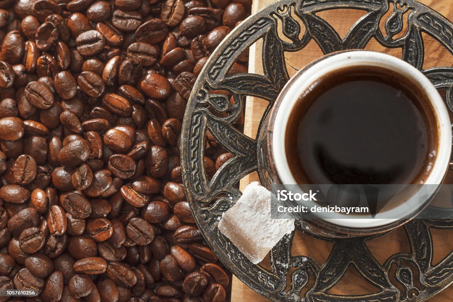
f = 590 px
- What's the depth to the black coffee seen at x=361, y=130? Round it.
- around 20 cm
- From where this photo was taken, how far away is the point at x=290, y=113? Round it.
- around 20 cm
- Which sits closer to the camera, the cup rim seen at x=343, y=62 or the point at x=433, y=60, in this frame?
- the cup rim seen at x=343, y=62
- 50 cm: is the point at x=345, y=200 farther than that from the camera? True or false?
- false
